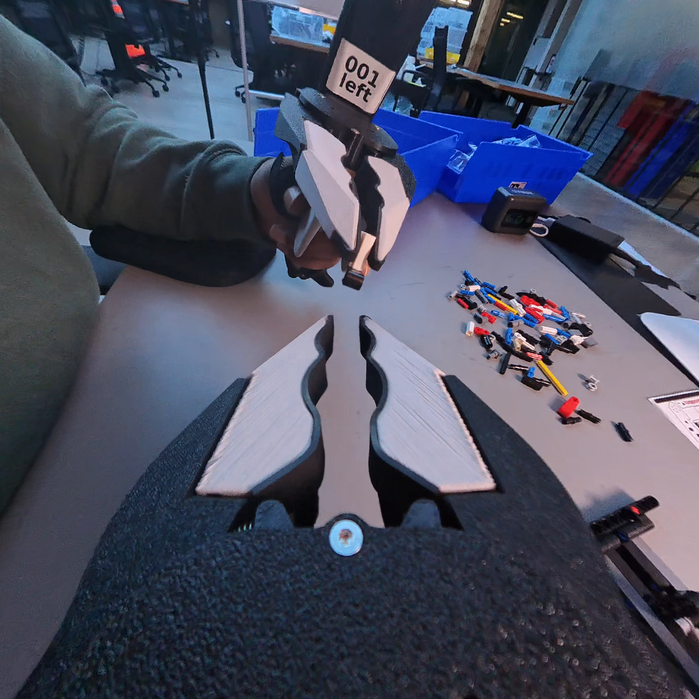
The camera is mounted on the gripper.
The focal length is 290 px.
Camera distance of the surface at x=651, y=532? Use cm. 19.5 cm
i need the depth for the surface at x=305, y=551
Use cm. 5.0 cm
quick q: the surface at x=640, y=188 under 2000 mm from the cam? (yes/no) No
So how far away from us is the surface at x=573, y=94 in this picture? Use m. 4.221 m
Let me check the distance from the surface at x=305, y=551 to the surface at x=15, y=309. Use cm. 23.9 cm
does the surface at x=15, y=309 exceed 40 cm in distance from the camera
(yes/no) No
